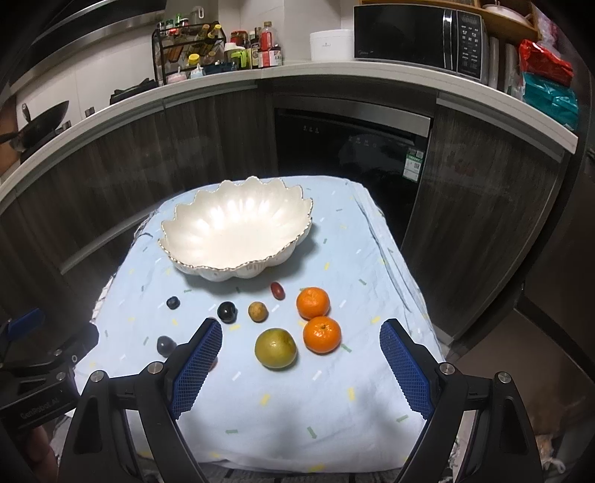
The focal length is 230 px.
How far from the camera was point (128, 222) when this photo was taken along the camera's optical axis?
2.034 feet

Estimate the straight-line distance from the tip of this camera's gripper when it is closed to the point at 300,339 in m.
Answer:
0.17

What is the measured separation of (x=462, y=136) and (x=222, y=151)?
0.75 m

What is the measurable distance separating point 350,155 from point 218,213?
15.99 inches

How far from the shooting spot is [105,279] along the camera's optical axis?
0.63m

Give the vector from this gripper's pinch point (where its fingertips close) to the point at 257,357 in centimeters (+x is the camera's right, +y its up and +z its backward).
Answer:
(-5.1, -8.0, -11.5)

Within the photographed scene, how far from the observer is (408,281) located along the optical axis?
12.98 inches

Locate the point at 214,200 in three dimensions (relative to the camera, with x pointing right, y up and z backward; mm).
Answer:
(-189, 125, -473)

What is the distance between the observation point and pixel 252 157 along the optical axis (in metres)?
0.84

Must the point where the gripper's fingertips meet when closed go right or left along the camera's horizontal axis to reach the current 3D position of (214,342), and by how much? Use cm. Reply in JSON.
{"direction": "left", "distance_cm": 4.2}

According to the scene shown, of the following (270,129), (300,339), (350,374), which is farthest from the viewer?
(270,129)

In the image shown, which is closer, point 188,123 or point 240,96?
point 188,123

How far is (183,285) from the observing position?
0.35 meters

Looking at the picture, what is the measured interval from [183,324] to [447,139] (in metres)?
0.61

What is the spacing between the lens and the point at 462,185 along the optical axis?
1.311 ft

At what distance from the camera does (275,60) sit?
664mm

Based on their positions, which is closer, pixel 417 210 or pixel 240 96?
pixel 417 210

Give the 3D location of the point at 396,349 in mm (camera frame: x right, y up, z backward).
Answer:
(43, -41, -90)

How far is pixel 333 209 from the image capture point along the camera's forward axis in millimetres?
488

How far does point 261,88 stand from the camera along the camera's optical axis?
2.240 ft

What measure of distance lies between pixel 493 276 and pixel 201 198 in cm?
72.2

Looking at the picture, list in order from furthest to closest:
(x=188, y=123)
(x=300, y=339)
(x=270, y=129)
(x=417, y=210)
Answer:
(x=270, y=129) → (x=188, y=123) → (x=417, y=210) → (x=300, y=339)

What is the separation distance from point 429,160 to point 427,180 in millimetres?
52

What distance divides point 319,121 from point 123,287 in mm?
681

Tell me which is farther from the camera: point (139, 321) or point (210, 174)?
point (210, 174)

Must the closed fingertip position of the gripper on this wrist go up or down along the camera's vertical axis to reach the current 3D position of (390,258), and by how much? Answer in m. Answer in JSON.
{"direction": "up", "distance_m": 0.034}

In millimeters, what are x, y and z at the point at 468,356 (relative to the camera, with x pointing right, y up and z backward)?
(445, -265, -445)
